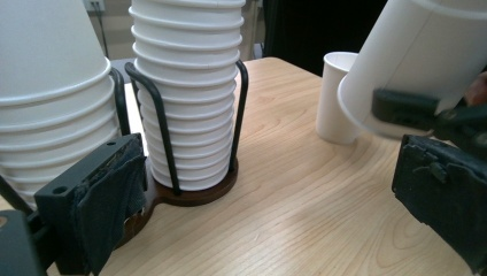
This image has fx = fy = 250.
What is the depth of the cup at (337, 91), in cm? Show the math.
Physical size ≈ 12.8 cm
Edge pixels: (337, 52), (337, 143)
Apparent size = 143 - 52 = 91 px
Distance = focal length × physical size / apparent size = 250 × 12.8 / 91 = 35.2 cm
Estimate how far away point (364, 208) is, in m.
0.264
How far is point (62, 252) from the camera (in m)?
0.060
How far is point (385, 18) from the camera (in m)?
0.163
